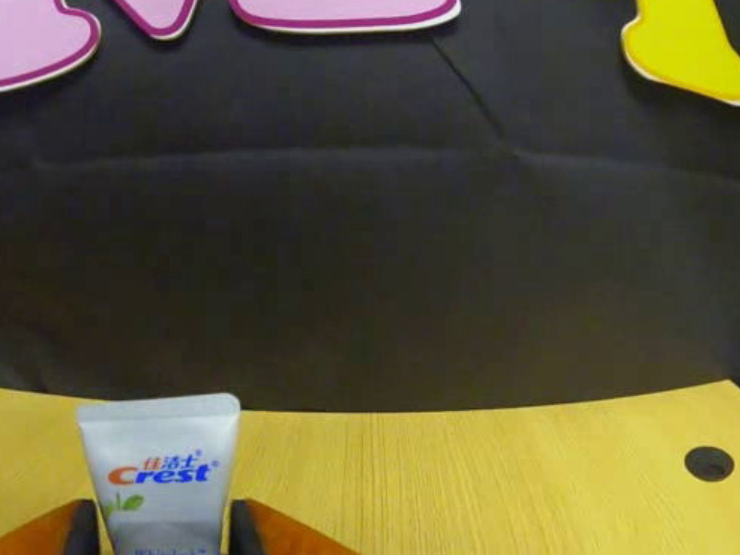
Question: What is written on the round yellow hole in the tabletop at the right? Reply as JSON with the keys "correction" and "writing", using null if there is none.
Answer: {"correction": "The round spot at the right is black, not yellow, and no writing is visible on it.", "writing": null}

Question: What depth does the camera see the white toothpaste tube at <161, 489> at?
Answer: ~10.8 centimeters

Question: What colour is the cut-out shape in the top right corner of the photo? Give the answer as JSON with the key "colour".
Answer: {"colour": "yellow"}

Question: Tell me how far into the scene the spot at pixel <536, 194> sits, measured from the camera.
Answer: ~32.9 centimeters

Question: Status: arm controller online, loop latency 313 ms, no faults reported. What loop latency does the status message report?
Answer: The reported loop latency is 313 ms.

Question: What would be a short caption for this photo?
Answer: Crest tube at the gripper

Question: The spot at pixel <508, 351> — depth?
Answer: ~38.2 centimeters

